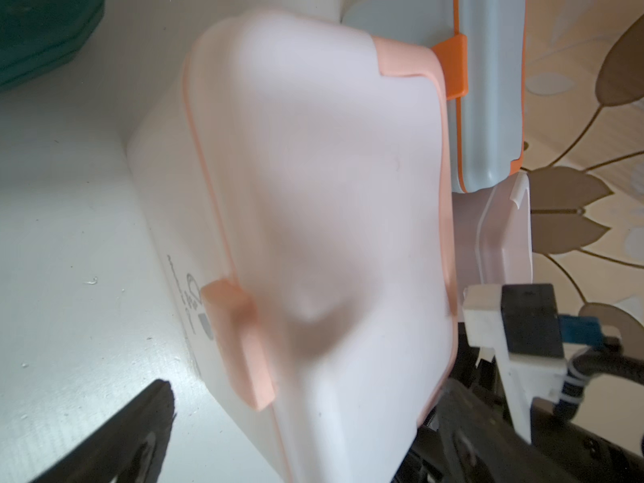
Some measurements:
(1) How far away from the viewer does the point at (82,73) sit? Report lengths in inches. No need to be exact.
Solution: It's about 6 inches away.
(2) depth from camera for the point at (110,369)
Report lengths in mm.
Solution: It's roughly 175 millimeters from the lens.
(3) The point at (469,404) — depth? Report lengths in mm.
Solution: Approximately 82 millimeters.
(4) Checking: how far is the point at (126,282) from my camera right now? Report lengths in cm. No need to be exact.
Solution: It's about 18 centimeters away.
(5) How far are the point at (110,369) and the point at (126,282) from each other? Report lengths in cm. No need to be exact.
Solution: Straight line: 6 centimeters.
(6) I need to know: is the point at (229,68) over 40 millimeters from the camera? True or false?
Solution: True
